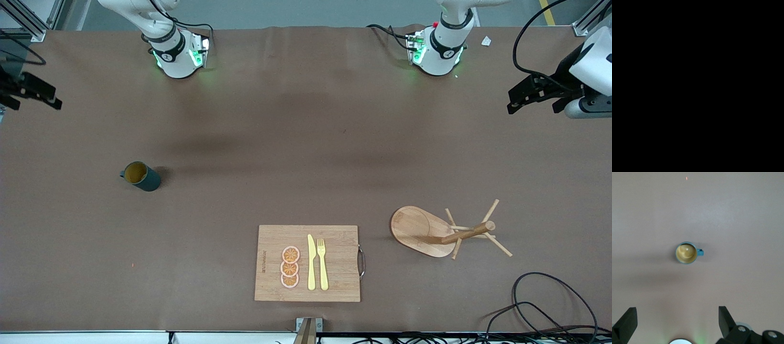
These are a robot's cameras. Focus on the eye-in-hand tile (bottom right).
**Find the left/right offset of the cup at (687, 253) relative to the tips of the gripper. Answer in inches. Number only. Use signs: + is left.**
-0.6

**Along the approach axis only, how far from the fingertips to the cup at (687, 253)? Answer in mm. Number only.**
447

